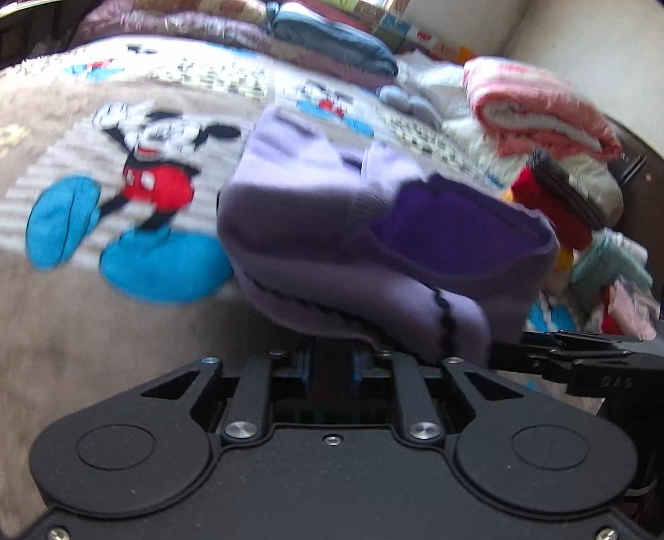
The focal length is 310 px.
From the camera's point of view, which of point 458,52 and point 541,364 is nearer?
point 541,364

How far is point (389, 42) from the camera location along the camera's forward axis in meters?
1.36

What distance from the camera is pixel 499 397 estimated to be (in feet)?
0.24

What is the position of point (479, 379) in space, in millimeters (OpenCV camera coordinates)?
(43, 33, 80)

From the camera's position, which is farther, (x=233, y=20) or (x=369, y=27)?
(x=369, y=27)

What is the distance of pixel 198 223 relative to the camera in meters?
0.26

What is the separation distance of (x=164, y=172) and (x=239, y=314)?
0.20 m

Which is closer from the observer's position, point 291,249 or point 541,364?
point 291,249

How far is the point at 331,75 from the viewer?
3.371 ft

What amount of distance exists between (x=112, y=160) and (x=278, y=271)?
302mm

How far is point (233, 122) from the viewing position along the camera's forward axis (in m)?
0.43

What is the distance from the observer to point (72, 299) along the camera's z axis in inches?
6.39

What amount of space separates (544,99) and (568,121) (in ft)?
0.38

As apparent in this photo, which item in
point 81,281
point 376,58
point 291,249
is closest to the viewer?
point 291,249

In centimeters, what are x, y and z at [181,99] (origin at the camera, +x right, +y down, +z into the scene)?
(-26.6, -29.2, 43.3)

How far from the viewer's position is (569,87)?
718mm

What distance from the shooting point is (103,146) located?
0.28 meters

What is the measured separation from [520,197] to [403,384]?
54.9 centimetres

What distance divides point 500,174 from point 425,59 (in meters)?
0.94

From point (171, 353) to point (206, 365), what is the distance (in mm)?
115

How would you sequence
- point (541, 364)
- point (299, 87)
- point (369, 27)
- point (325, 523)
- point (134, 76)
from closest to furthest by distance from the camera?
point (325, 523) → point (541, 364) → point (134, 76) → point (299, 87) → point (369, 27)

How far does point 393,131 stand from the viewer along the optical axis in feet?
2.41

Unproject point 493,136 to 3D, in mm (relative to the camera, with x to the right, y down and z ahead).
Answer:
(537, -441, 871)
